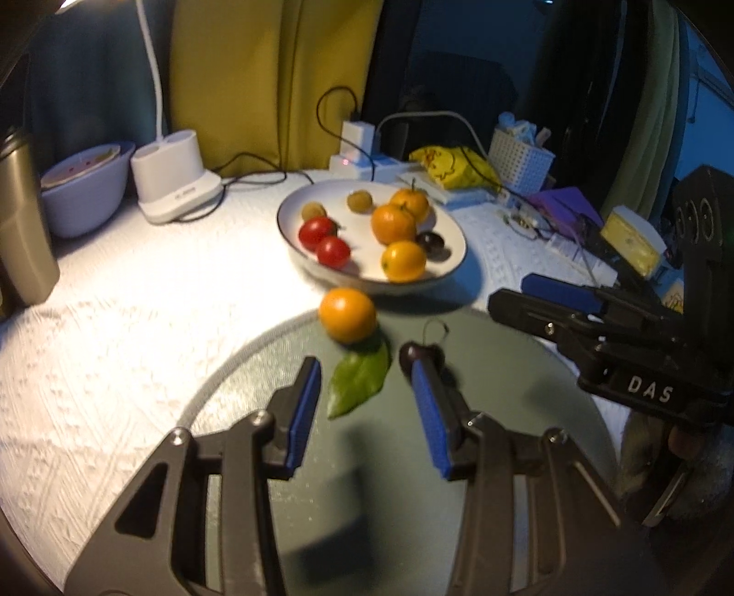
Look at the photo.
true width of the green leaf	1.2 in
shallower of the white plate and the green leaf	the green leaf
